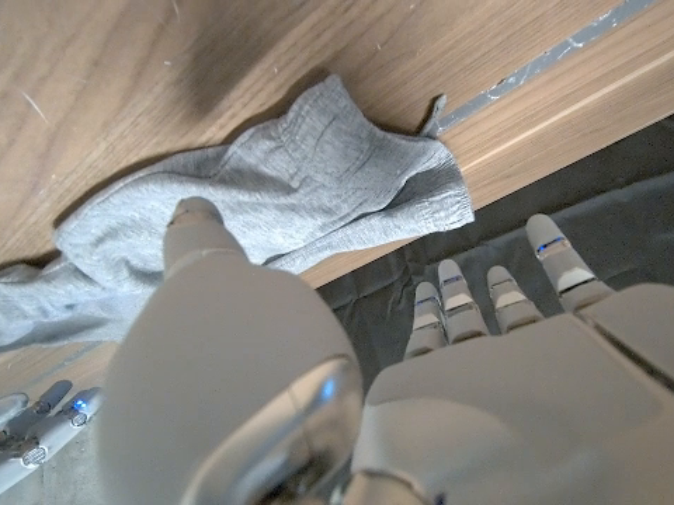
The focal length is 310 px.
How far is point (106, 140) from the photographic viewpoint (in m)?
0.172

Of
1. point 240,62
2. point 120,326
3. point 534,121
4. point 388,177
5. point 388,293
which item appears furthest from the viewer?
point 388,293

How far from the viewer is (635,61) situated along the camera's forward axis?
8.80 inches

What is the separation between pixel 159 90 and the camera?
6.03 inches

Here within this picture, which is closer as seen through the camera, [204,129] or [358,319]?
[204,129]

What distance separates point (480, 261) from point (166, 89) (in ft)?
1.377

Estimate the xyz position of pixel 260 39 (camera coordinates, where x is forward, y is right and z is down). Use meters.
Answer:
(0.142, -0.031, -0.083)

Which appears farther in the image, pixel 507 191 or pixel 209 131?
pixel 507 191

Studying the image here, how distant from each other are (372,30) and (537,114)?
19.0 centimetres

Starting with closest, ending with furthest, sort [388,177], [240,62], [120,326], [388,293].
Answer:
1. [240,62]
2. [388,177]
3. [120,326]
4. [388,293]

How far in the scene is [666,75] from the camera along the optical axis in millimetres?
256

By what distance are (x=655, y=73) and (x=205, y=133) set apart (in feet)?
1.215

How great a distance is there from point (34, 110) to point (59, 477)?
98.8 centimetres

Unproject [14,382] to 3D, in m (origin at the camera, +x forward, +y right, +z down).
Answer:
(0.542, -0.487, 0.185)

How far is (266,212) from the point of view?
198 mm

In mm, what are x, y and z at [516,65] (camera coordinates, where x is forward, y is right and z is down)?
(194, 118, -113)

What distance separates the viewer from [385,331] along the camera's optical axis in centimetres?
51.0

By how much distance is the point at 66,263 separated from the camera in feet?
0.790

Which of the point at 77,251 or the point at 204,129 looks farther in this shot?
the point at 77,251

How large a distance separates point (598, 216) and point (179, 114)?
1.532ft

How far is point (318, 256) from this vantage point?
305 millimetres

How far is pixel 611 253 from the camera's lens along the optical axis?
0.356 m

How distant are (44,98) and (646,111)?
1.648 feet
